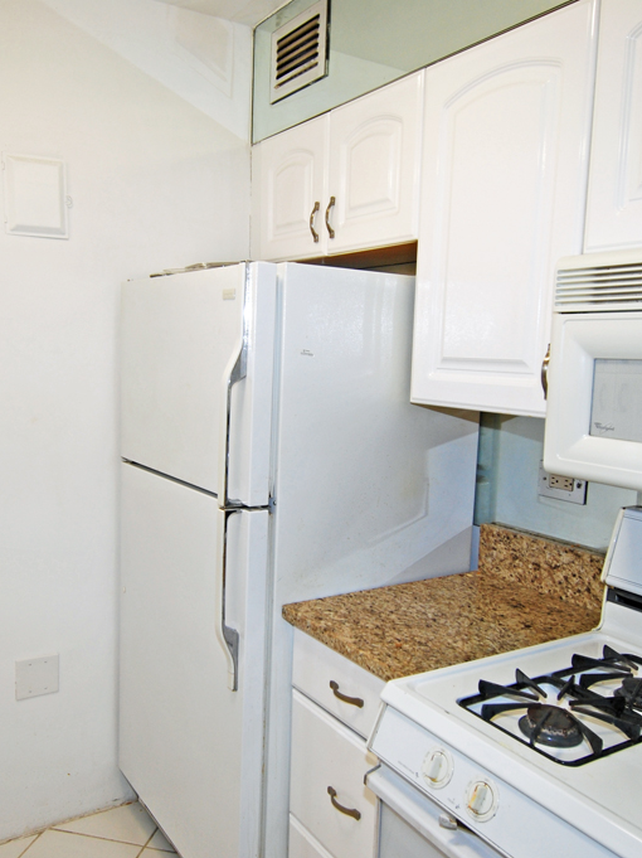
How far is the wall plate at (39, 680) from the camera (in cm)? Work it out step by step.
Edge pixels: (57, 655), (16, 699)
Physical span: about 18.5 cm
Apparent span = sqrt((57 - 16)^2 + (699 - 655)^2) = 60 px
Focal length: about 710 px
Depth = focal length * physical span / apparent span = 710 * 18.5 / 60 = 218.9 cm
